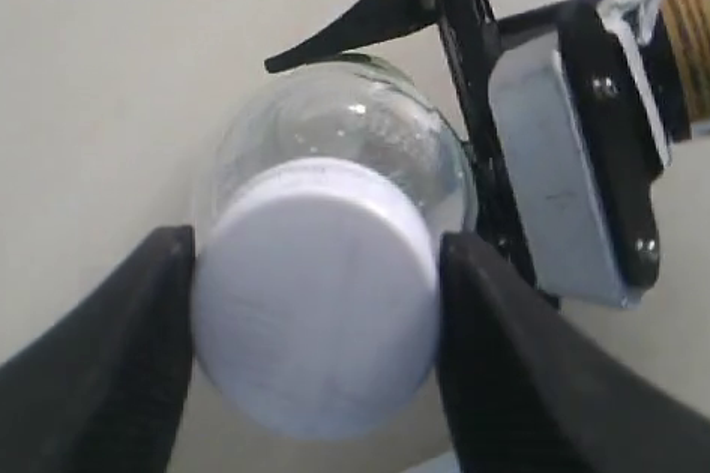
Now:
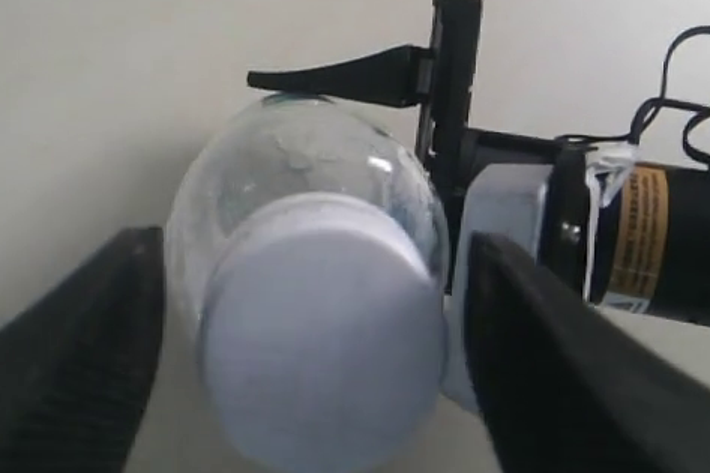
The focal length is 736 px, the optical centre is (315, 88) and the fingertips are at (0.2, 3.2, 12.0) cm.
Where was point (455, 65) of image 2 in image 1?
out of view
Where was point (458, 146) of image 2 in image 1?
[481, 44]
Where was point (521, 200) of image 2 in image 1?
[540, 77]
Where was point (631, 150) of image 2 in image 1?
out of view
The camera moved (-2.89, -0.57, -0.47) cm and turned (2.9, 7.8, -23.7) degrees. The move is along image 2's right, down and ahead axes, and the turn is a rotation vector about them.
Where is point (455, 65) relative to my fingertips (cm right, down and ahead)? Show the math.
Match in image 1: out of view, so can't triangulate
Depth ≈ 27.0 cm
Right of the camera = (x - centre x) · depth / focal length = (455 - 315) · 27.0 / 736 = 5.1 cm
Down from the camera = (y - centre y) · depth / focal length = (65 - 88) · 27.0 / 736 = -0.8 cm
From the fingertips = (right, down, depth) - fingertips = (5.1, -0.8, 27.0) - (0.2, 3.2, 12.0) = (4.9, -4.0, 15.0) cm
Between the fingers? no
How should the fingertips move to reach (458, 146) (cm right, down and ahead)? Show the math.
Match in image 1: (481, 44)
Lens distortion: small
Without the rotation = (481, 44) rotated by (-2.9, -7.8, 23.7) degrees = (377, 130)
Shift in x = 377 - 458 = -81 px
Pixels from centre = 377 - 315 = 62 px
Depth = (focal length · move right - pixels from centre · move ahead) / shift = (736 · (-2.89) - 62 · (-0.47)) / (-81) = (-2127.04 - (-29.14)) / (-81) = -2097.9 / (-81) = 25.9 cm
Right of the camera = (x - centre x) · depth / focal length = (458 - 315) · 25.9 / 736 = 5.0 cm
Down from the camera = (y - centre y) · depth / focal length = (146 - 88) · 25.9 / 736 = 2.0 cm
From the fingertips = (right, down, depth) - fingertips = (5.0, 2.0, 25.9) - (0.2, 3.2, 12.0) = (4.8, -1.2, 13.9) cm
Between the fingers? no
